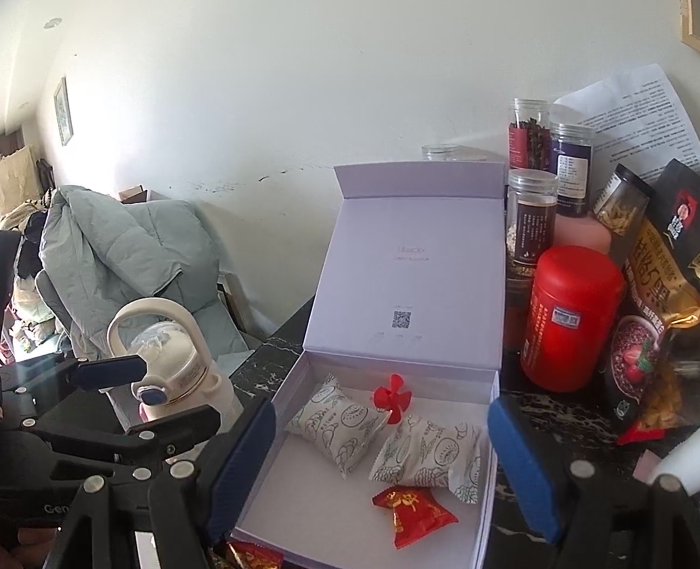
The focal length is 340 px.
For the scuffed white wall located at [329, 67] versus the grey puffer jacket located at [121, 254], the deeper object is the grey puffer jacket.
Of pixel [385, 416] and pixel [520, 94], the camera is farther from pixel [520, 94].
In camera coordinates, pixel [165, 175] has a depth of 931 mm.
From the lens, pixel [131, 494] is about 65 mm away.
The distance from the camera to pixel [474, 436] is 275 mm.
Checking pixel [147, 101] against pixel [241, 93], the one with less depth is pixel [241, 93].
